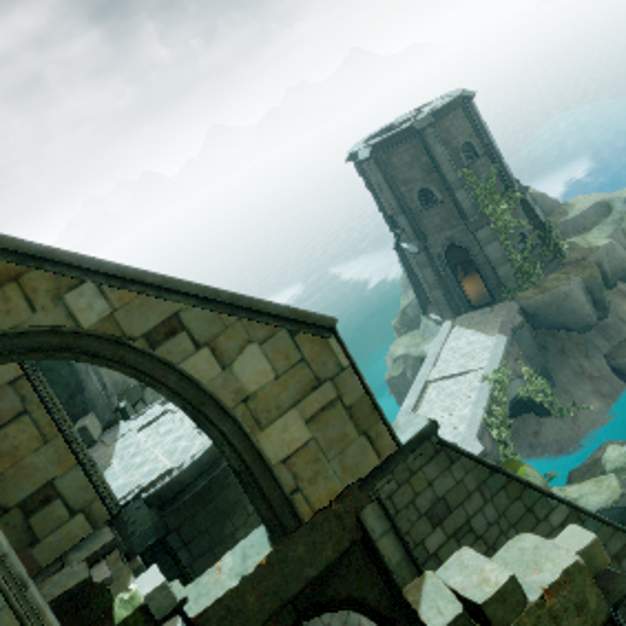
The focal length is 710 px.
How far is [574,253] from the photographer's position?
36.4m

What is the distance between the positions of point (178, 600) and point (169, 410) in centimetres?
867

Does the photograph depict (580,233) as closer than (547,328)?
No

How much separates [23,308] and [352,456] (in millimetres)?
5343

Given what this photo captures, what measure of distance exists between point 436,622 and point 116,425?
47.4 ft

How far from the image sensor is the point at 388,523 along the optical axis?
11587 millimetres

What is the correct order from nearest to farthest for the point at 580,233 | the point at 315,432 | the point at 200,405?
the point at 200,405 → the point at 315,432 → the point at 580,233

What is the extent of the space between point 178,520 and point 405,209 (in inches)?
951

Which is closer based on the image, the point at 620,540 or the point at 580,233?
the point at 620,540

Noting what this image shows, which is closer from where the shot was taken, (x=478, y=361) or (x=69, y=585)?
(x=69, y=585)

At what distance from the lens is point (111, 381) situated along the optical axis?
22958 millimetres

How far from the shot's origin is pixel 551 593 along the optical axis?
762 centimetres

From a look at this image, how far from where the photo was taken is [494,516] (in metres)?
12.5

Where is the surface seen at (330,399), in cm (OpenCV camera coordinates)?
(23, 121, 1116)

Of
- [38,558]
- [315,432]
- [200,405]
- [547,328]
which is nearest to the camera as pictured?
[200,405]

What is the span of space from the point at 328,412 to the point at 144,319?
316 centimetres

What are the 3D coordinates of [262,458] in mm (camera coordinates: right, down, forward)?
(-778, 2014, 10749)

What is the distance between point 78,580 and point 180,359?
4.83 metres

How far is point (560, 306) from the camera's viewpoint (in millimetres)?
33591

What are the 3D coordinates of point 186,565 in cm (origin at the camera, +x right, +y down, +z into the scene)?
(-257, 484, 1499)

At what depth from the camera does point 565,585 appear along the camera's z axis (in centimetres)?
768

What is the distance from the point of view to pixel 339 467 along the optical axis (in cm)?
1126

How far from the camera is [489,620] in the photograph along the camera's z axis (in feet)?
24.2
